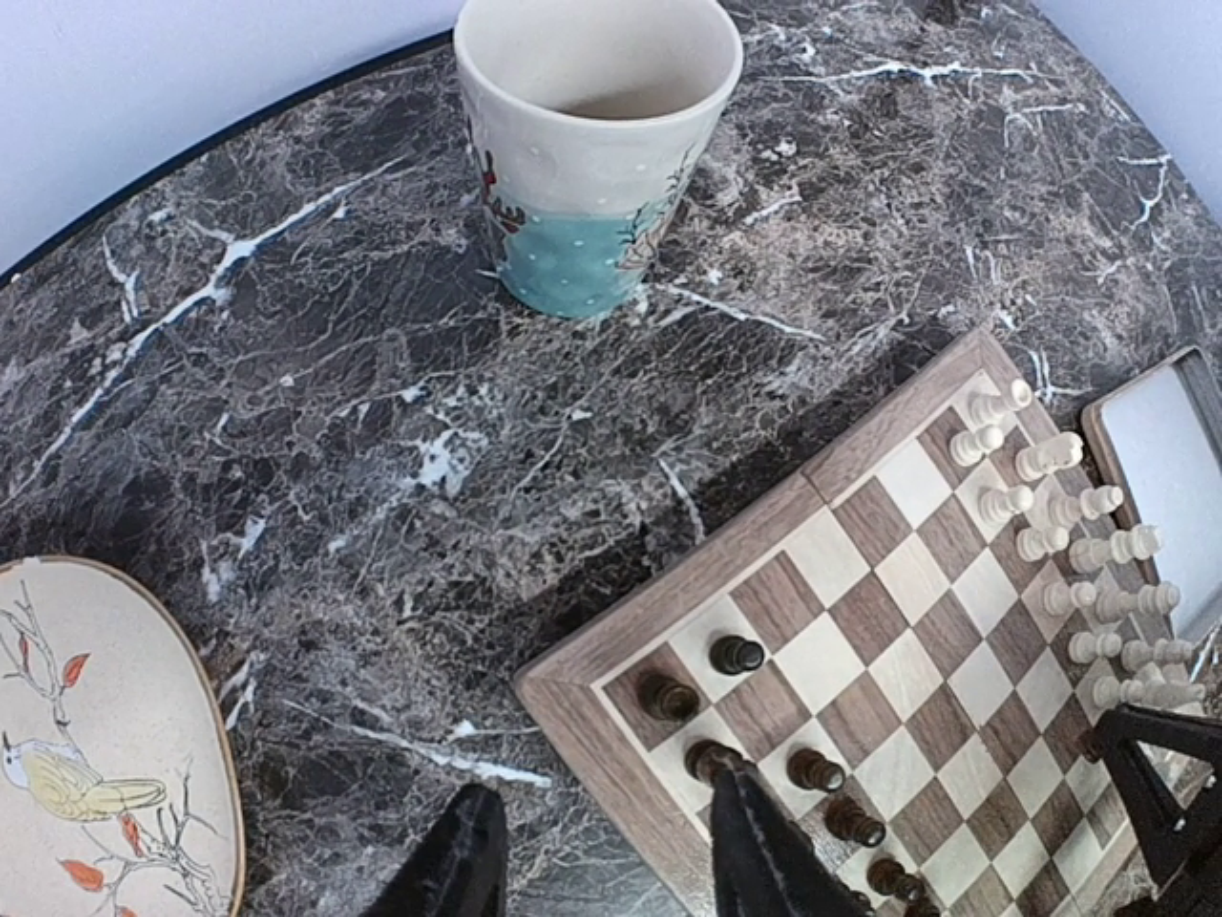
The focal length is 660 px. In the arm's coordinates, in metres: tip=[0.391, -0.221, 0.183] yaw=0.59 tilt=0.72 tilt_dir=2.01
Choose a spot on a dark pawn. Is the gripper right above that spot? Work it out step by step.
Dark pawn: pixel (736, 658)
Going straight down, the gripper lands at: (561, 723)
Offset right in the picture ≈ 0.060 m
Offset up in the picture ≈ 0.023 m
Picture right, in the arm's axes = (cos(yaw), sin(yaw)) = (cos(0.59), sin(0.59)) = (0.831, 0.556)
Picture up, in the arm's axes = (-sin(yaw), cos(yaw)) = (-0.556, 0.831)
Move = offset right × picture right + offset up × picture up = 0.060 × (0.831, 0.556) + 0.023 × (-0.556, 0.831) = (0.037, 0.052) m
New position = tip + move = (0.391, -0.221) + (0.037, 0.052) = (0.428, -0.169) m
Length of the move = √(0.037² + 0.052²) = 0.064 m
Lined up (within 0.02 m)? 0.064 ≥ 0.02, so no
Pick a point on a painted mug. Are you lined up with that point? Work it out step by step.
Painted mug: pixel (596, 100)
Going straight down, the gripper lands at: (561, 723)
Offset right in the picture ≈ 0.010 m
Offset up in the picture ≈ 0.233 m
Picture right, in the arm's axes = (cos(yaw), sin(yaw)) = (cos(0.59), sin(0.59)) = (0.831, 0.556)
Picture up, in the arm's axes = (-sin(yaw), cos(yaw)) = (-0.556, 0.831)
Move = offset right × picture right + offset up × picture up = 0.010 × (0.831, 0.556) + 0.233 × (-0.556, 0.831) = (-0.121, 0.199) m
New position = tip + move = (0.391, -0.221) + (-0.121, 0.199) = (0.270, -0.022) m
Length of the move = √((-0.121)² + 0.199²) = 0.233 m
Lined up (within 0.02 m)? 0.233 ≥ 0.02, so no
